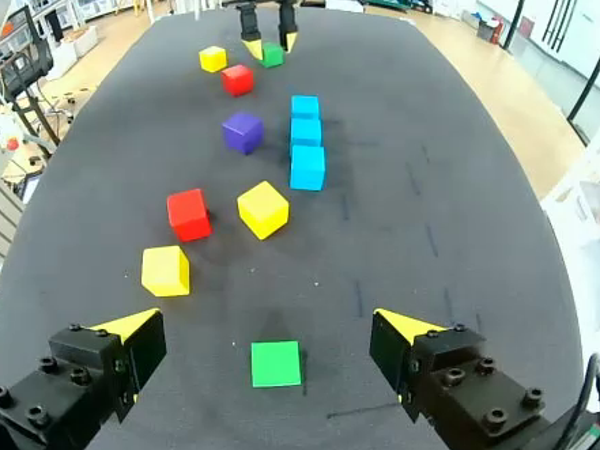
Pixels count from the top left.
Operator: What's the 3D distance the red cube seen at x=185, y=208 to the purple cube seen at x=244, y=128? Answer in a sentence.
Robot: distance from the red cube seen at x=185, y=208 to the purple cube seen at x=244, y=128 is roughly 10.7 centimeters
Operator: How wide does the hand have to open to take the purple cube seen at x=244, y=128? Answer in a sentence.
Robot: Measured across, the purple cube seen at x=244, y=128 comes to 4.4 centimeters.
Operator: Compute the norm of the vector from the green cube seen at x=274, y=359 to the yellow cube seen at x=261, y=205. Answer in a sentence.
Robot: In the real scene, the green cube seen at x=274, y=359 and the yellow cube seen at x=261, y=205 are separated by 11.8 centimeters, point to point.
